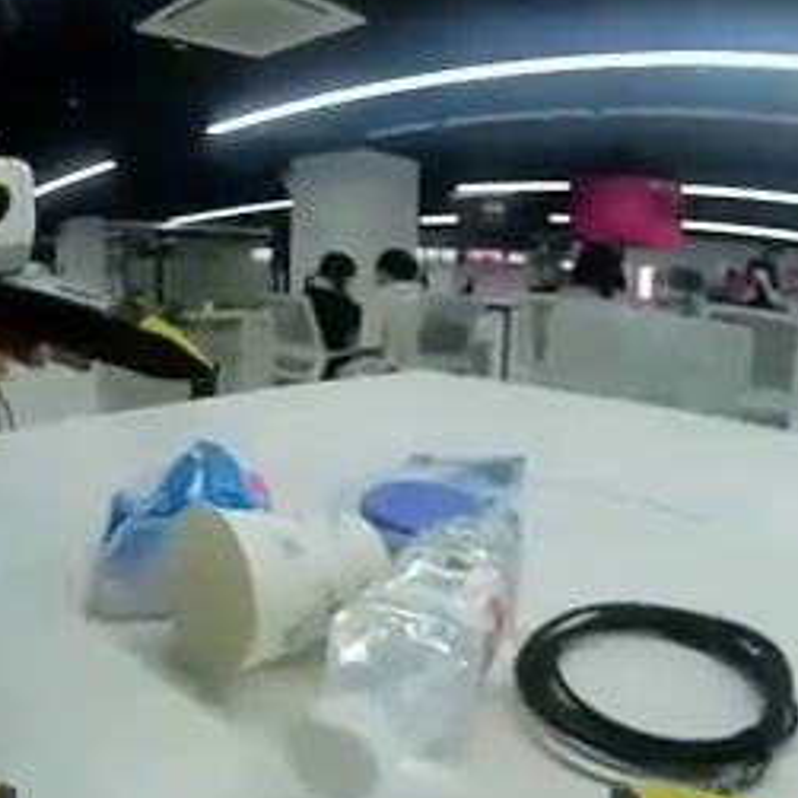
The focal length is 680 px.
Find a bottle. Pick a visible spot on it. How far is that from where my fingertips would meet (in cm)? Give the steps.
Where the fingertips would meet: pixel (364, 769), depth ≈ 12.8 cm
Bottle: pixel (418, 640), depth ≈ 22.6 cm
Ahead = object depth - fingertip depth = 22.6 - 12.8 = 9.8 cm
Right of the fingertips ≈ 2.6 cm
Down from the fingertips ≈ -0.5 cm
Distance = sqrt(ahead^2 + right^2 + down^2) = sqrt(9.8^2 + 2.6^2 + (-0.5)^2) = 10.2 cm
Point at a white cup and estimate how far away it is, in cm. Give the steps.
Location: (262, 580)
Opposite edges: (279, 516), (279, 656)
Span in the image = 656 - 516 = 140 px
True span ≈ 5.7 cm
Depth = focal length * true span / span in the image = 680 * 5.7 / 140 = 27.7 cm
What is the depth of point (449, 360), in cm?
344.9
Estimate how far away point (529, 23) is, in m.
3.014
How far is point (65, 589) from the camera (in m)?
0.362
